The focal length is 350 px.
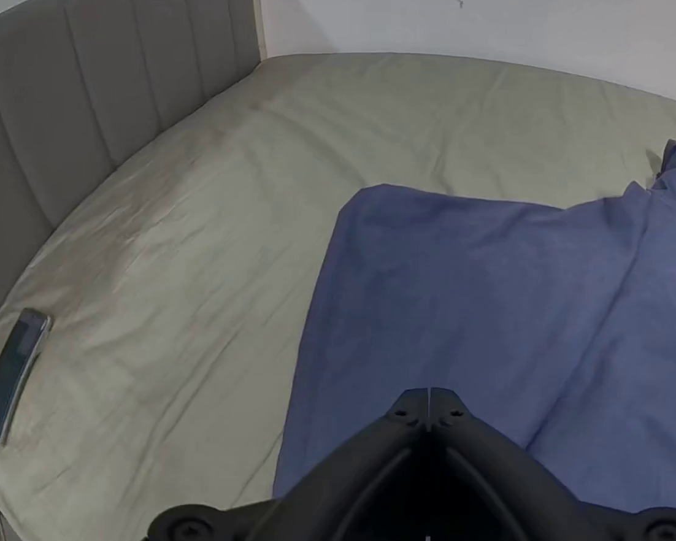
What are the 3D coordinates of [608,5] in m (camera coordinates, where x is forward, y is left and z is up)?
(0.544, -0.679, 0.725)

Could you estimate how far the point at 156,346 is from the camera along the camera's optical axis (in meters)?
0.295

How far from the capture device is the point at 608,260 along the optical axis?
0.280 m

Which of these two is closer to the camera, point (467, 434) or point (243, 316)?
point (467, 434)

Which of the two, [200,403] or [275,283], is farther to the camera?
[275,283]

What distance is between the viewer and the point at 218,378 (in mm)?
268

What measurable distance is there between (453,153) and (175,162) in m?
0.438

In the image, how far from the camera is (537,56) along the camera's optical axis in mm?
740

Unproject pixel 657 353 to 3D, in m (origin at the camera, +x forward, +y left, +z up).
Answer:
(0.205, -0.265, -0.081)

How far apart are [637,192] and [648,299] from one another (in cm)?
18.7

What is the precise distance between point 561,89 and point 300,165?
0.633 meters

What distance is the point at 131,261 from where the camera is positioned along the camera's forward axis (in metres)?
0.377

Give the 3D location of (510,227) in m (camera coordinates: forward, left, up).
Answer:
(0.329, -0.177, 0.044)

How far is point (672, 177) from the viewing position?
0.329 meters

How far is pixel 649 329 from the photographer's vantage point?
0.727ft

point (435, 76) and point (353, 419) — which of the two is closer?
point (353, 419)

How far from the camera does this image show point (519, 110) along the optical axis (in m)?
0.527

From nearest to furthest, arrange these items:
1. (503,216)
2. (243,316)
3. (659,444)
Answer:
(659,444) < (243,316) < (503,216)

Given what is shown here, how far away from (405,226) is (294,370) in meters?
0.174

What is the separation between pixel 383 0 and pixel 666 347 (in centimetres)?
101.6

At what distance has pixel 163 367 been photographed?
280 mm

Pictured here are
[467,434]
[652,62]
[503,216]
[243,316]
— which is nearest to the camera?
[467,434]

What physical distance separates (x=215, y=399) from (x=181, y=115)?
670 millimetres
